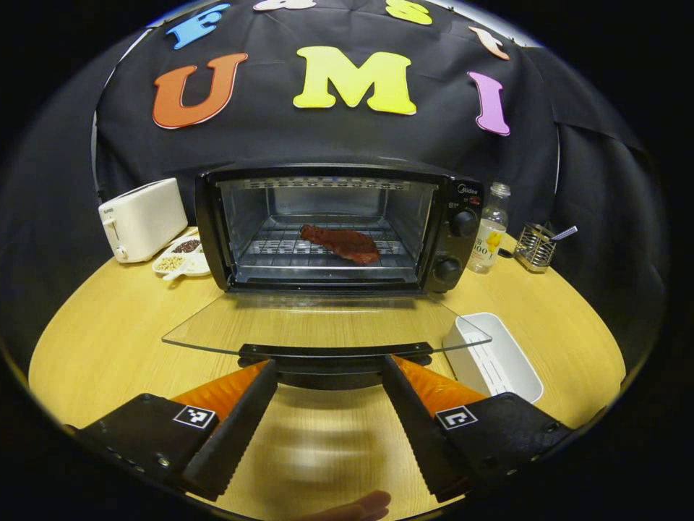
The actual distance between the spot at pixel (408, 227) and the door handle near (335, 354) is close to 23 centimeters.
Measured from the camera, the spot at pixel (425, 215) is 25 centimeters away.
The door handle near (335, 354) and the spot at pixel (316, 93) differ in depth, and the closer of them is the door handle near (335, 354).
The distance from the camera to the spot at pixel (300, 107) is 46 centimeters.
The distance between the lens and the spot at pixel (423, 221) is 26 centimeters.
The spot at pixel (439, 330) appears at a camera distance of 26 centimeters.
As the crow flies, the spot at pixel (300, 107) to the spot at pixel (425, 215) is 48 centimeters.
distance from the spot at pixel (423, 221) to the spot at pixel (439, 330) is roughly 15 centimeters
